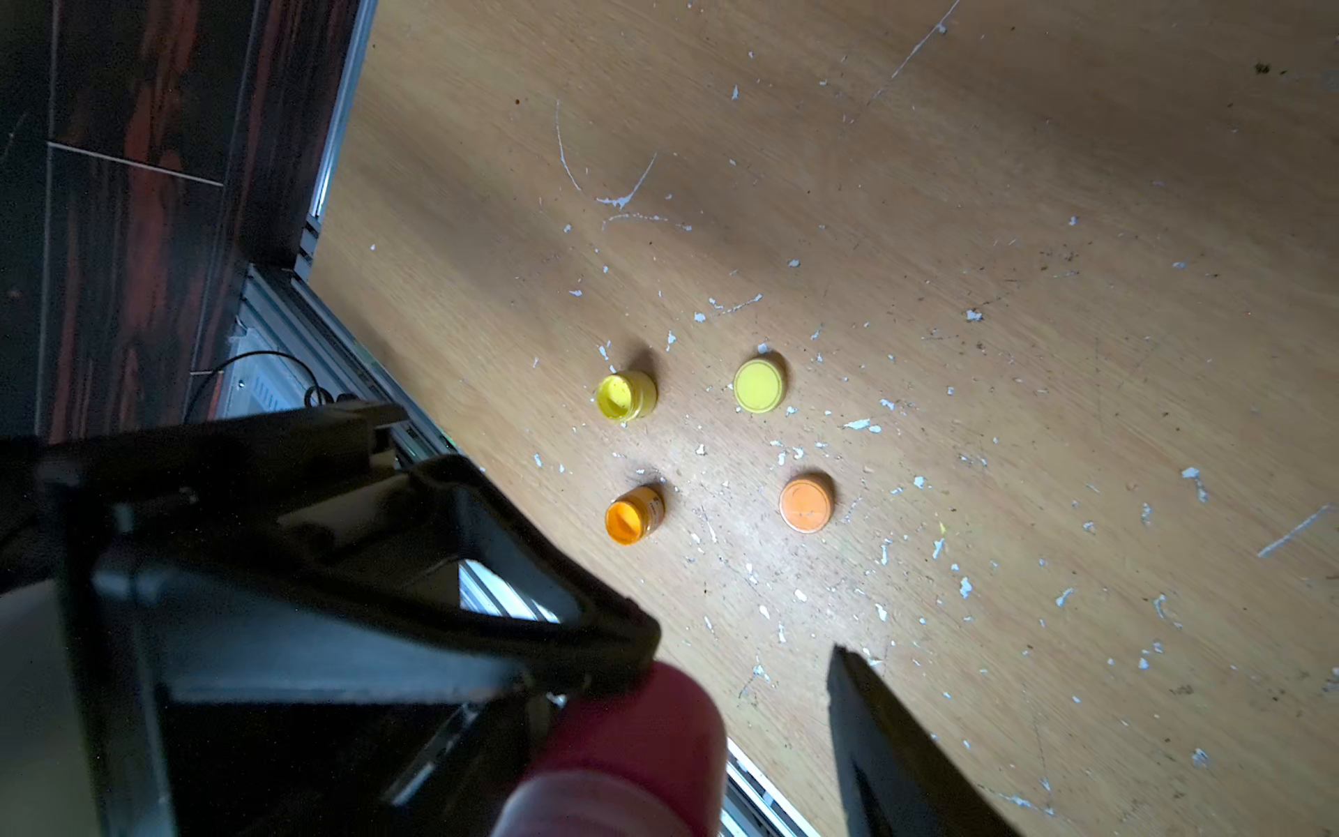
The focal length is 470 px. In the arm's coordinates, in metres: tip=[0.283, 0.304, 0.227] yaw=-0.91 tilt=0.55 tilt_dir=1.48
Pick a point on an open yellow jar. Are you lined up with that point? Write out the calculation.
Open yellow jar: pixel (626, 396)
Where the gripper would land: (680, 681)
Gap right in the picture ≈ -0.130 m
Gap up in the picture ≈ 0.039 m
Picture right, in the arm's axes = (cos(yaw), sin(yaw)) = (cos(-0.91), sin(-0.91)) = (0.614, -0.790)
Picture up, in the arm's axes = (-sin(yaw), cos(yaw)) = (0.790, 0.614)
Move = gap right * picture right + gap up * picture up = -0.130 * (0.614, -0.790) + 0.039 * (0.790, 0.614) = (-0.049, 0.127) m
Goal = tip + move = (0.283, 0.304) + (-0.049, 0.127) = (0.234, 0.431) m
Length of the move = sqrt((-0.049)^2 + 0.127^2) = 0.136 m
Lined up (within 0.02 m)? 0.136 >= 0.02, so no
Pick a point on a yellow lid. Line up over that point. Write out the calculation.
Yellow lid: pixel (759, 386)
Where the gripper would land: (680, 681)
Gap right in the picture ≈ -0.040 m, ignoring height (the point only appears right of the landing spot because of the viewpoint)
Gap up in the picture ≈ 0.048 m
Picture right, in the arm's axes = (cos(yaw), sin(yaw)) = (cos(-0.91), sin(-0.91)) = (0.614, -0.790)
Picture up, in the arm's axes = (-sin(yaw), cos(yaw)) = (0.790, 0.614)
Move = gap right * picture right + gap up * picture up = -0.040 * (0.614, -0.790) + 0.048 * (0.790, 0.614) = (0.013, 0.061) m
Goal = tip + move = (0.283, 0.304) + (0.013, 0.061) = (0.296, 0.365) m
Length of the move = sqrt(0.013^2 + 0.061^2) = 0.062 m
Already lined up (within 0.02 m)? 0.062 >= 0.02, so no
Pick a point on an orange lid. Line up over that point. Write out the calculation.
Orange lid: pixel (806, 504)
Where the gripper would land: (680, 681)
Gap right in the picture ≈ -0.008 m, ignoring height (the point only appears right of the landing spot because of the viewpoint)
Gap up in the picture ≈ -0.020 m, ignoring height (the point only appears above the landing spot because of the viewpoint)
Picture right, in the arm's axes = (cos(yaw), sin(yaw)) = (cos(-0.91), sin(-0.91)) = (0.614, -0.790)
Picture up, in the arm's axes = (-sin(yaw), cos(yaw)) = (0.790, 0.614)
Move = gap right * picture right + gap up * picture up = -0.008 * (0.614, -0.790) + (-0.020) * (0.790, 0.614) = (-0.021, -0.006) m
Goal = tip + move = (0.283, 0.304) + (-0.021, -0.006) = (0.262, 0.298) m
Length of the move = sqrt((-0.021)^2 + (-0.006)^2) = 0.022 m
Already lined up (within 0.02 m)? 0.022 >= 0.02, so no
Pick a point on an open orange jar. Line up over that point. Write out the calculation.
Open orange jar: pixel (633, 515)
Where the gripper would land: (680, 681)
Gap right in the picture ≈ -0.121 m
Gap up in the picture ≈ -0.037 m, ignoring height (the point only appears above the landing spot because of the viewpoint)
Picture right, in the arm's axes = (cos(yaw), sin(yaw)) = (cos(-0.91), sin(-0.91)) = (0.614, -0.790)
Picture up, in the arm's axes = (-sin(yaw), cos(yaw)) = (0.790, 0.614)
Move = gap right * picture right + gap up * picture up = -0.121 * (0.614, -0.790) + (-0.037) * (0.790, 0.614) = (-0.104, 0.073) m
Goal = tip + move = (0.283, 0.304) + (-0.104, 0.073) = (0.179, 0.377) m
Length of the move = sqrt((-0.104)^2 + 0.073^2) = 0.127 m
Already lined up (within 0.02 m)? 0.127 >= 0.02, so no
